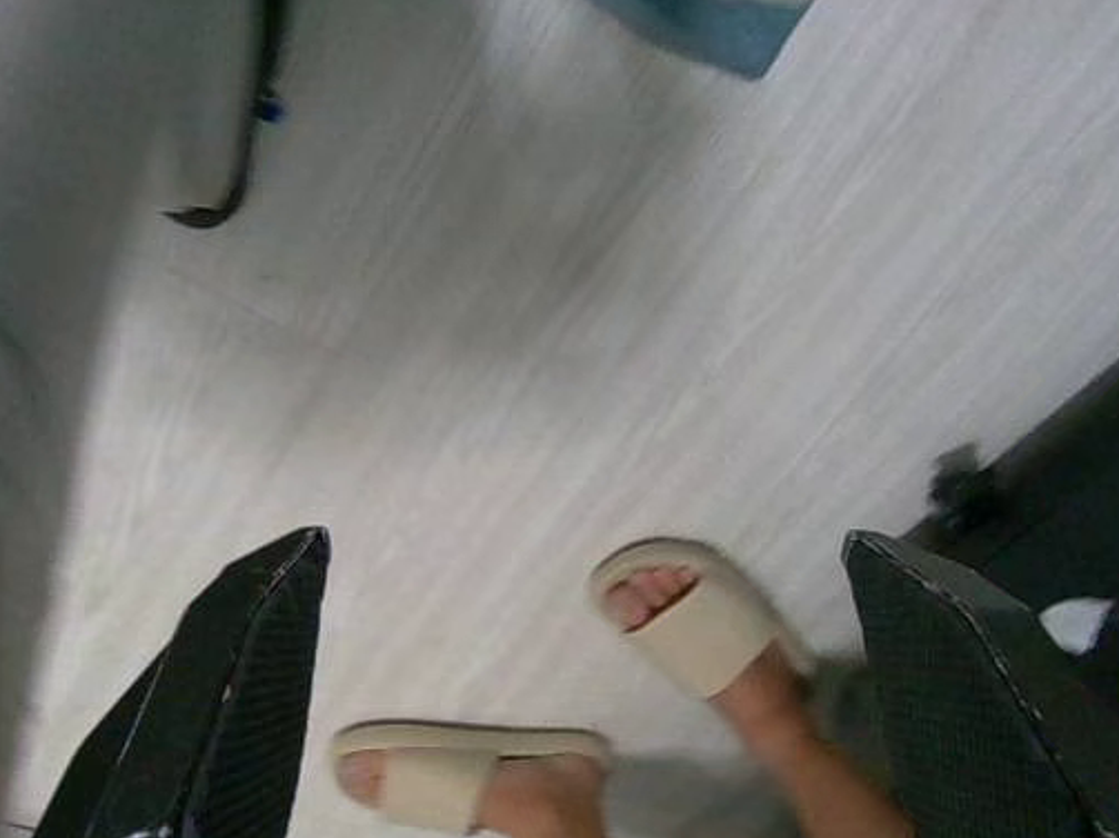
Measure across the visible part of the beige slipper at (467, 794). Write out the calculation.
Actual size ≈ 8.5 cm
Edge pixels: (466, 832), (471, 726)
Apparent size = sqrt((471 - 466)^2 + (832 - 726)^2) = 106 px
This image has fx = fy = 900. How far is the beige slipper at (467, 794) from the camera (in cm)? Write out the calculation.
Depth = focal length * actual size / apparent size = 900 * 8.5 / 106 = 72.2 cm
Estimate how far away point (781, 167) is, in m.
0.56
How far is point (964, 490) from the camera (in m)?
0.66
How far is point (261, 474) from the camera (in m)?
0.63
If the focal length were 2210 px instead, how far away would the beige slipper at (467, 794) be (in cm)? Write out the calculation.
Depth = focal length * actual size / apparent size = 2210 * 8.5 / 106 = 177.2 cm
